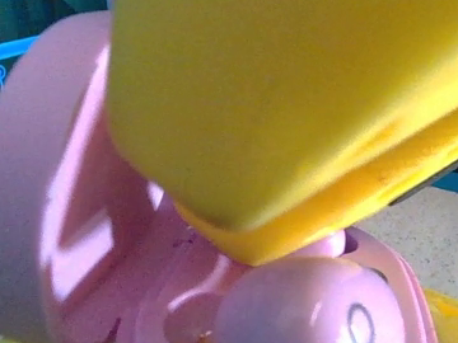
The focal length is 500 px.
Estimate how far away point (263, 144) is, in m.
0.032
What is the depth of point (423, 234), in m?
0.502
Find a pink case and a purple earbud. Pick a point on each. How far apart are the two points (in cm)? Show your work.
Pink case: at (59, 215), depth ~ 4.9 cm
Purple earbud: at (309, 327), depth ~ 5.0 cm
Gap across the image ~ 2.8 cm
Depth gap = 5.0 - 4.9 = 0.1 cm
Total distance = sqrt(gap across the image**2 + depth gap**2) = sqrt(2.8**2 + 0.1**2) = 2.8 cm
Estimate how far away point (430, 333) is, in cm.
6.8
